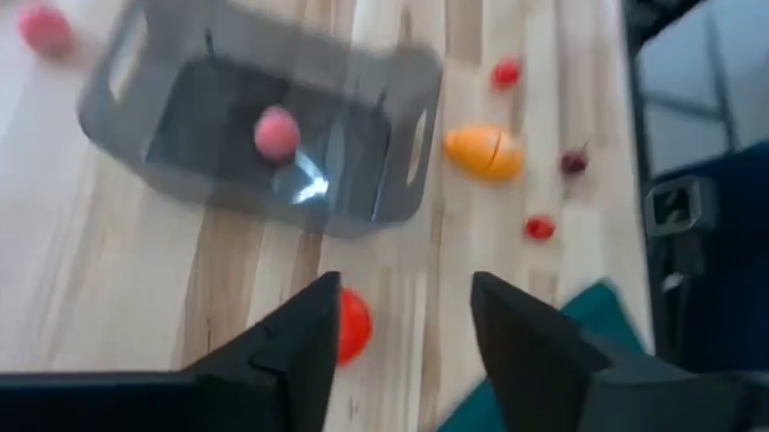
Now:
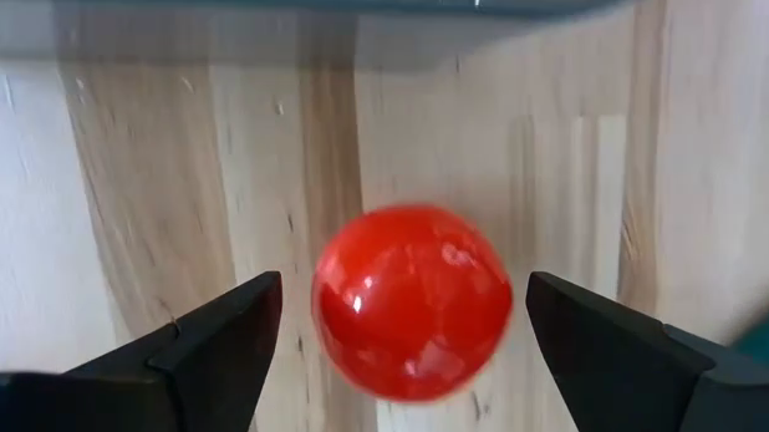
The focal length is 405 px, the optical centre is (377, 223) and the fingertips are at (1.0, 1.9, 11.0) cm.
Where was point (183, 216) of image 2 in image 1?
[234, 280]
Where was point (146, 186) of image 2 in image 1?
[221, 264]
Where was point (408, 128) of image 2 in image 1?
[340, 261]
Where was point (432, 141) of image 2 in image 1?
[348, 268]
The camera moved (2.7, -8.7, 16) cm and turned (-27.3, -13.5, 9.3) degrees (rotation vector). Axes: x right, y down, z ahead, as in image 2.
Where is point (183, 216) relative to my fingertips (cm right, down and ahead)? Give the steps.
Same point in image 1: (234, 280)
Lens distortion: small
Corrected for the turn = (234, 280) rotated by (27.3, 13.5, -9.3) degrees = (328, 98)
Parallax in x = 328 - 183 = 145 px
Pixels from centre = 328 - 377 = -49 px
Depth = (focal length * move right - pixels from centre * move ahead) / parallax = (405 * 2.7 - (-49) * 16) / 145 = (1093.5 - (-784)) / 145 = 1877.5 / 145 = 12.9 cm
Right of the camera = (x - centre x) * depth / focal length = (183 - 377) * 12.9 / 405 = -6.2 cm
Down from the camera = (y - centre y) * depth / focal length = (216 - 223) * 12.9 / 405 = -0.2 cm
Offset = (right, down, depth) - fingertips = (-6.2, -0.2, 12.9) - (1.0, 1.9, 11.0) = (-7.2, -2.1, 1.9) cm
Between the fingers? no
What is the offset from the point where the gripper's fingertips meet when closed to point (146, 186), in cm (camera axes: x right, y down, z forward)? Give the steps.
Same point in image 1: (221, 264)
Lens distortion: small
Corrected for the turn = (221, 264) rotated by (27.3, 13.5, -9.3) degrees = (312, 85)
Parallax in x = 312 - 146 = 166 px
Pixels from centre = 312 - 377 = -65 px
Depth = (focal length * move right - pixels from centre * move ahead) / parallax = (405 * 2.7 - (-65) * 16) / 166 = (1093.5 - (-1040)) / 166 = 2133.5 / 166 = 12.9 cm
Right of the camera = (x - centre x) * depth / focal length = (146 - 377) * 12.9 / 405 = -7.4 cm
Down from the camera = (y - centre y) * depth / focal length = (186 - 223) * 12.9 / 405 = -1.2 cm
Offset = (right, down, depth) - fingertips = (-7.4, -1.2, 12.9) - (1.0, 1.9, 11.0) = (-8.4, -3.1, 1.9) cm
Between the fingers? no
